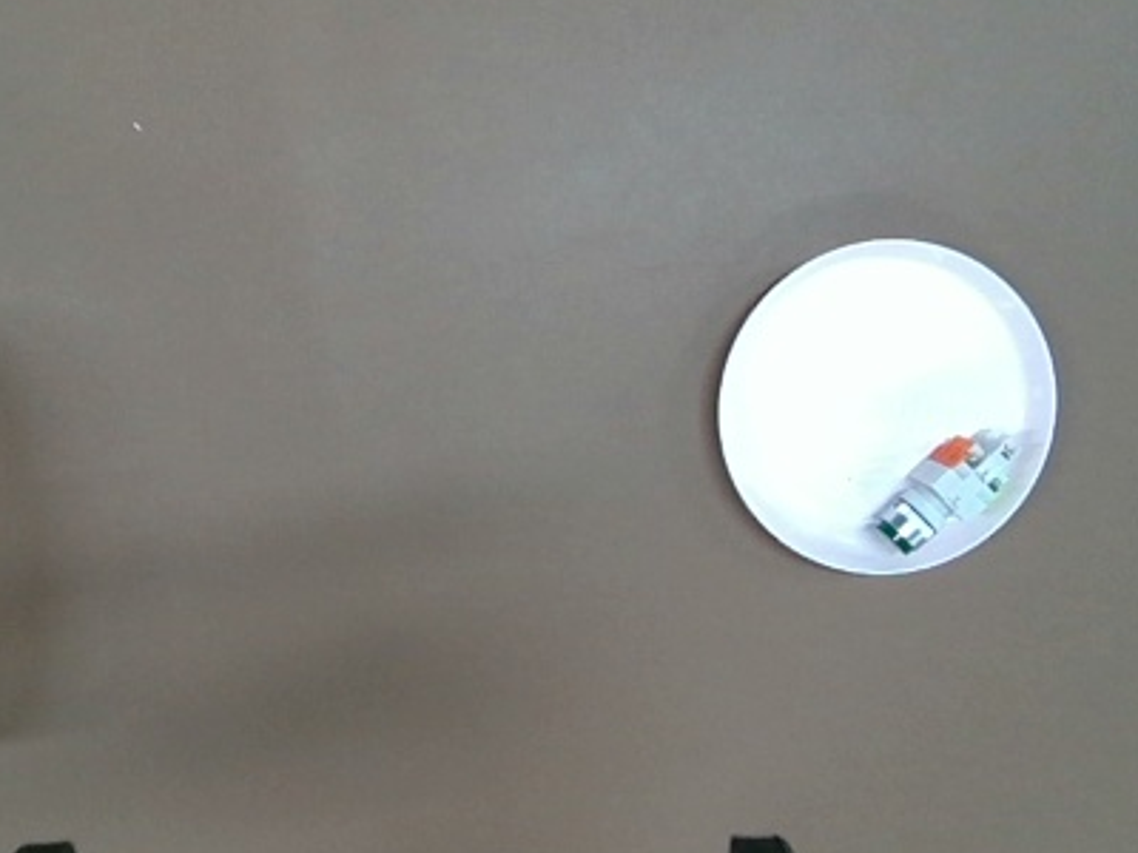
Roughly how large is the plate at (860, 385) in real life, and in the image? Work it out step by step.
Physical size ~ 18.8 cm
Opposite edges: (766, 529), (1009, 286)
Apparent size = sqrt((1009 - 766)**2 + (529 - 286)**2) = 344 px
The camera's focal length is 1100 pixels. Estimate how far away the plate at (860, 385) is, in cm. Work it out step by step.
Distance = focal length * physical size / apparent size = 1100 * 18.8 / 344 = 60.1 cm
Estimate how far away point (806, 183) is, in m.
0.607
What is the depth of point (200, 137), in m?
0.611
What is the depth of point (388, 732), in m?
0.653
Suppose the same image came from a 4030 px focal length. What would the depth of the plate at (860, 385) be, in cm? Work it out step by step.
Distance = focal length * physical size / apparent size = 4030 * 18.8 / 344 = 220.2 cm
